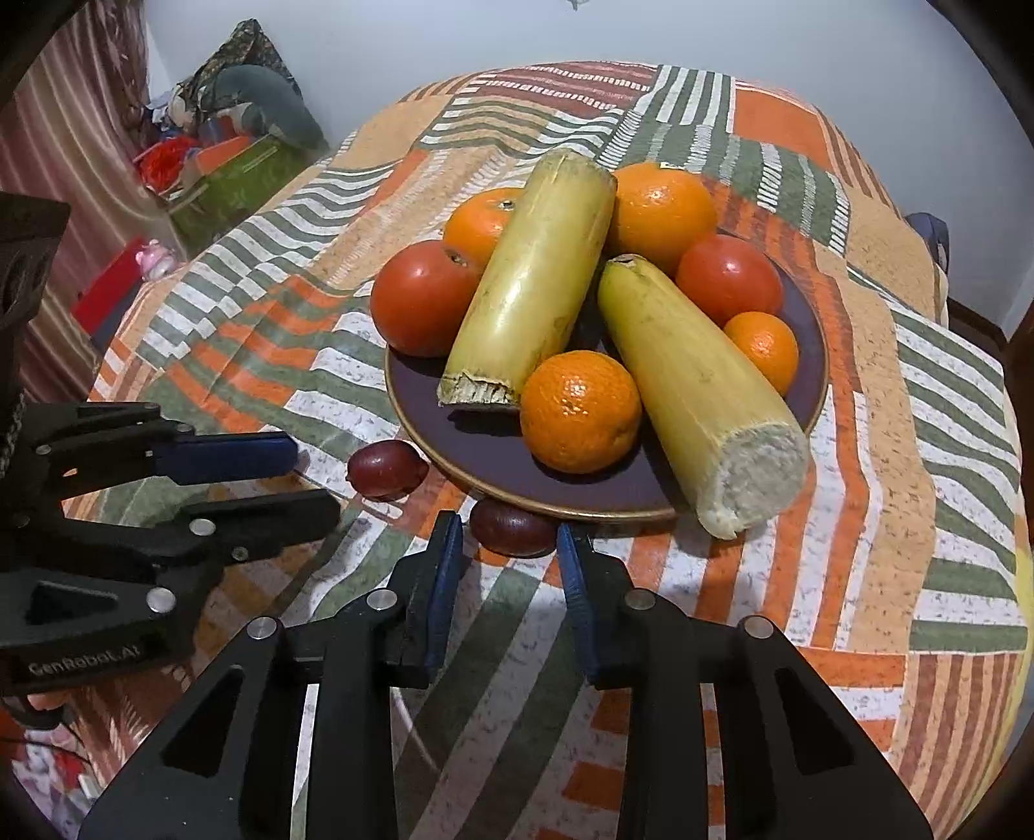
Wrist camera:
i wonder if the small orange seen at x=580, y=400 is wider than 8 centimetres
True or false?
False
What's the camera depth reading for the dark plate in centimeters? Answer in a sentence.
From the look of it, the dark plate is 13.5 centimetres from the camera.
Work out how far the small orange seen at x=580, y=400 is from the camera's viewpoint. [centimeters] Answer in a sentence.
The camera sees the small orange seen at x=580, y=400 at a depth of 10.7 centimetres.
